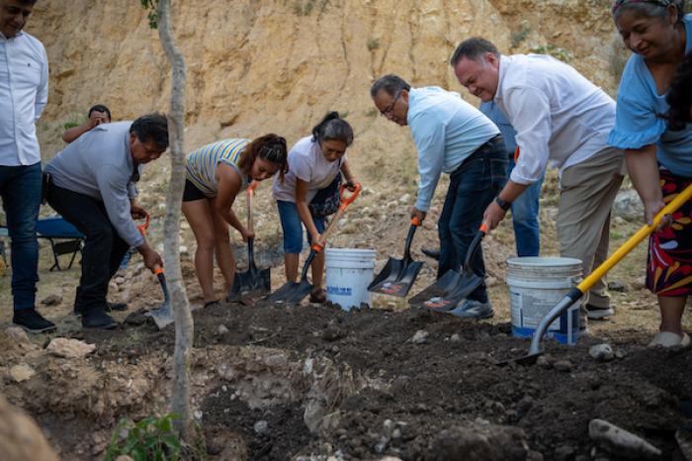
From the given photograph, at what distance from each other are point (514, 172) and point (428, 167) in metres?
0.84

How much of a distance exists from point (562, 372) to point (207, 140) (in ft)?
29.1

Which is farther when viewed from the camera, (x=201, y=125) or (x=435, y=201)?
(x=201, y=125)

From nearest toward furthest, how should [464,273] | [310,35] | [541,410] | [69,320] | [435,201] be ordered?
[541,410]
[464,273]
[69,320]
[435,201]
[310,35]

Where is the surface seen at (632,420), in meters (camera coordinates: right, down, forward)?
(0.99, 0.66, 2.30)

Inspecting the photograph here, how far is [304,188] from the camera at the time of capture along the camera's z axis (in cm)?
509

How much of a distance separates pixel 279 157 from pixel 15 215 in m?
1.73

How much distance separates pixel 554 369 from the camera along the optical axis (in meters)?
2.75

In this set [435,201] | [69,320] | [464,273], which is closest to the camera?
[464,273]

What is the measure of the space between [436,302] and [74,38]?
11.0 meters

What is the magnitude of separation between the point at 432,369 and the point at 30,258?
9.01ft

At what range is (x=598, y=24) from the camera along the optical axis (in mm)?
10594

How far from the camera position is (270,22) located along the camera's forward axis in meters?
11.0

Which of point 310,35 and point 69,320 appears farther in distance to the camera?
point 310,35

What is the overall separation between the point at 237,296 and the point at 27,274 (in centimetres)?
145

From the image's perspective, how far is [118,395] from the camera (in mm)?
3311

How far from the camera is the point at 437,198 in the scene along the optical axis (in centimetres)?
815

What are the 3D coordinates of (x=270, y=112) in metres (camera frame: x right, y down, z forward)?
(-1.23, -1.92, 10.79)

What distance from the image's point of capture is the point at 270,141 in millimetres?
4645

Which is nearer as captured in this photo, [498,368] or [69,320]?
[498,368]

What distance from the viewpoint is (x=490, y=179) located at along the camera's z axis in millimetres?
4309

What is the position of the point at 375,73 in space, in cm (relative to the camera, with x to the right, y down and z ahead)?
(46, -247, 1048)

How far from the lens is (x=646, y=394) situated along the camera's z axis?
7.86 ft
